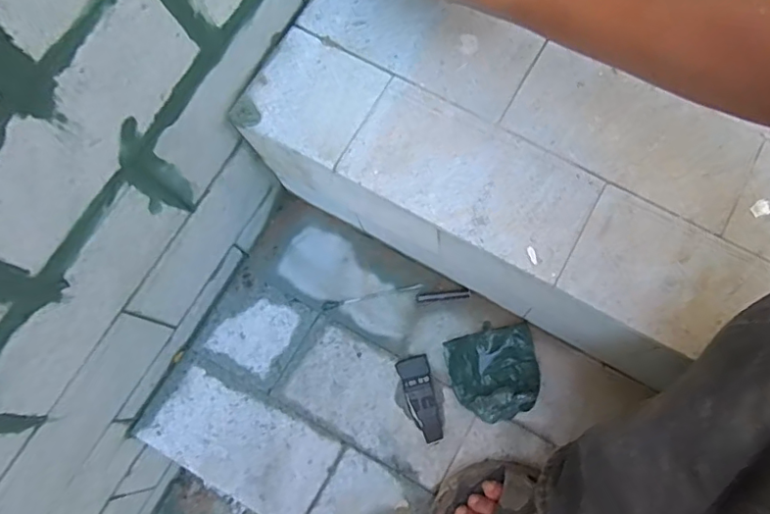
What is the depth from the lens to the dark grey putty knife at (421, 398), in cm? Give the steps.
Edges: (409, 356), (432, 443)
Real span across the view ≈ 9.4 cm
Span in the image = √((432 − 409)² + (443 − 356)²) = 90 px
Focal length ≈ 570 px
Distance from the camera = focal length × real span / span in the image = 570 × 9.4 / 90 = 59.5 cm
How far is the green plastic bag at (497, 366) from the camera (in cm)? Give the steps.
Edges: (484, 327), (505, 420)
Real span across the view ≈ 9.9 cm
Span in the image = √((505 − 484)² + (420 − 327)²) = 95 px
Distance from the camera = focal length × real span / span in the image = 570 × 9.9 / 95 = 59.4 cm
